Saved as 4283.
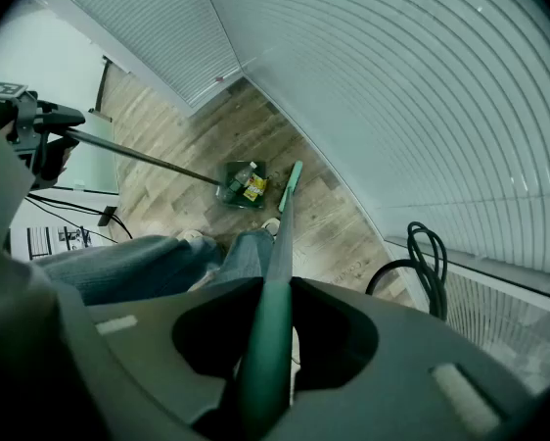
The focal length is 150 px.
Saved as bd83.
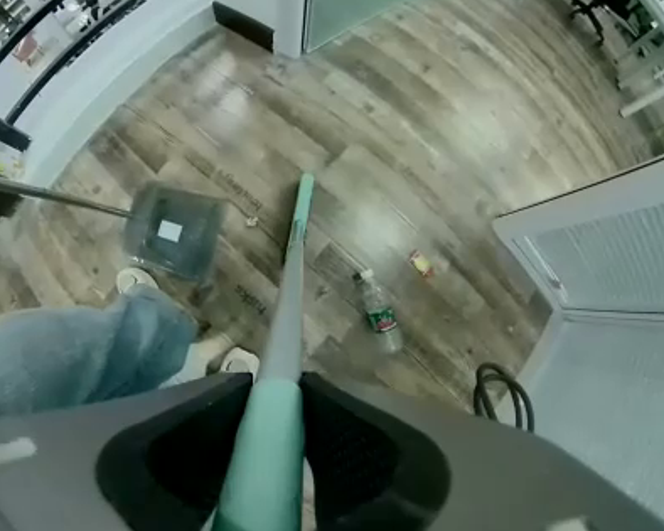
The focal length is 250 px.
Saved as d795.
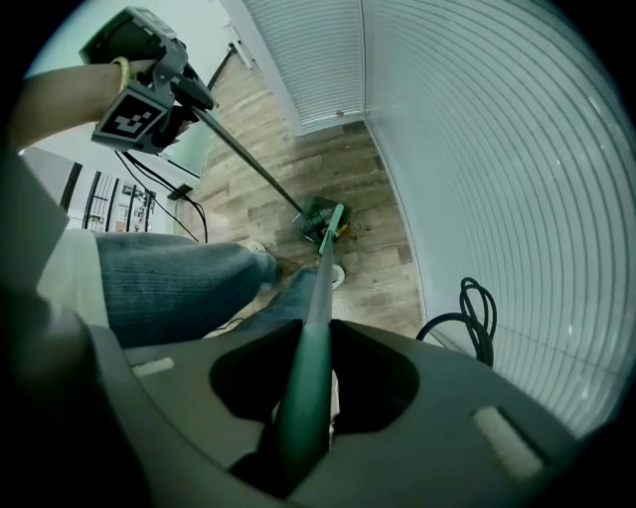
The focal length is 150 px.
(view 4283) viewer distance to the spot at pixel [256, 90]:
72 cm
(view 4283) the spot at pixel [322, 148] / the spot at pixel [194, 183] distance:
75 cm
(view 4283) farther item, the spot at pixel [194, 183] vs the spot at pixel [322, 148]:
the spot at pixel [194, 183]
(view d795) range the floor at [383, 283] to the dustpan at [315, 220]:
48 cm
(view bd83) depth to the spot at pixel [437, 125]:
86 cm
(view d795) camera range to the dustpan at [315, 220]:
79 cm
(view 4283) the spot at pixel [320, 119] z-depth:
50 cm
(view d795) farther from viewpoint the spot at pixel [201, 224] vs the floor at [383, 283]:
the spot at pixel [201, 224]
